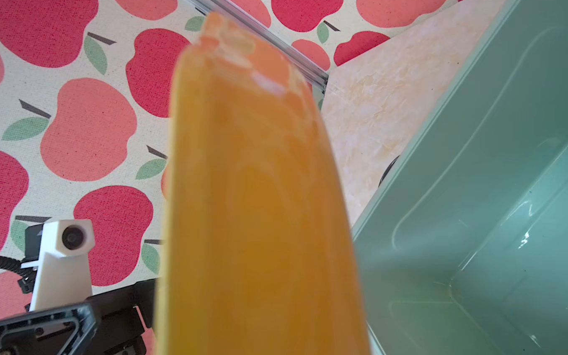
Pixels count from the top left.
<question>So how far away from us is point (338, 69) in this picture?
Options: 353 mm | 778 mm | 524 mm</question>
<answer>778 mm</answer>
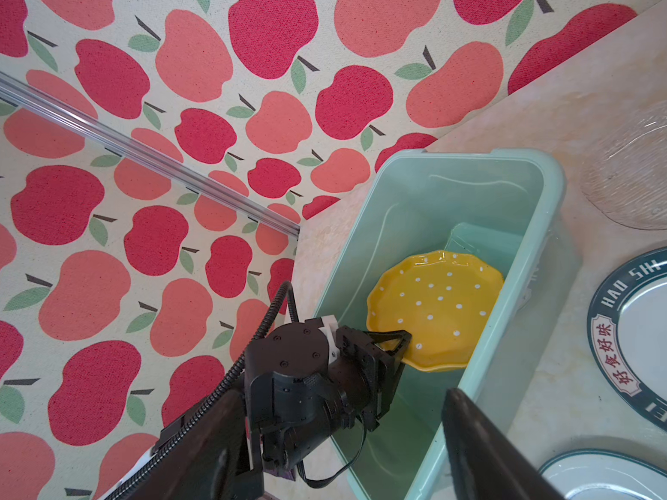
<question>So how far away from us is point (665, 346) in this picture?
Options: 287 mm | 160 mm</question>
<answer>287 mm</answer>
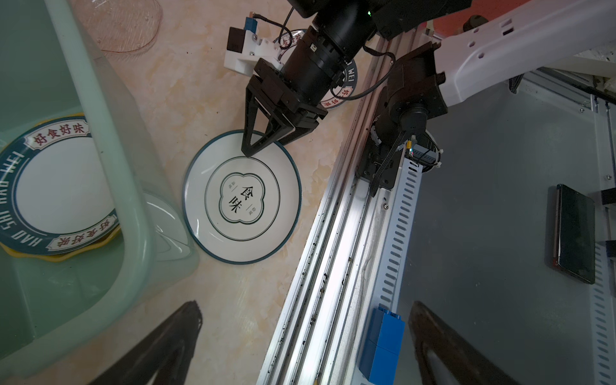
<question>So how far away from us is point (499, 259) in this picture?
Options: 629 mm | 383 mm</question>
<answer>383 mm</answer>
